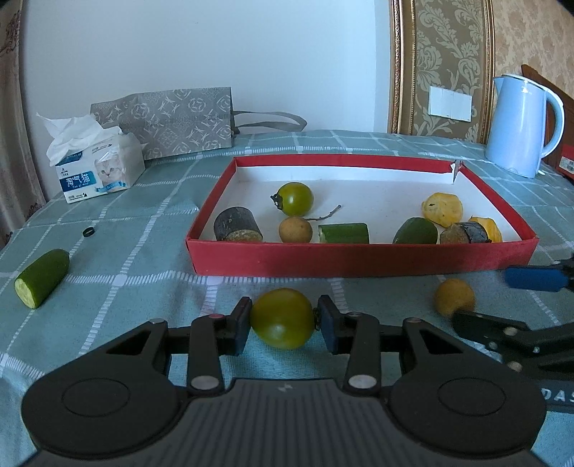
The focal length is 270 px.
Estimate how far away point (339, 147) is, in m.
0.46
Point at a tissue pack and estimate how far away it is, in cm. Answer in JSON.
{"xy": [96, 168], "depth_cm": 32.1}
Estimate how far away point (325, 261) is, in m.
0.18
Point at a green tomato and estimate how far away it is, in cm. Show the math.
Position in the image: (282, 317)
Edge pixels: (252, 328), (313, 311)
Size in pixels = √((313 - 252)² + (328 - 311)²) = 63 px
Actual size ≈ 3.2 cm
Distance from the camera = focal length × actual size / size in pixels = 270 × 3.2 / 63 = 13.7 cm
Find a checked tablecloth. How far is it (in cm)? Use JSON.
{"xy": [150, 259], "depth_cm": 21.9}
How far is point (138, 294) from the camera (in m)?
0.18
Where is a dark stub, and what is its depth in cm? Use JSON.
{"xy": [236, 224], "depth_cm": 19.6}
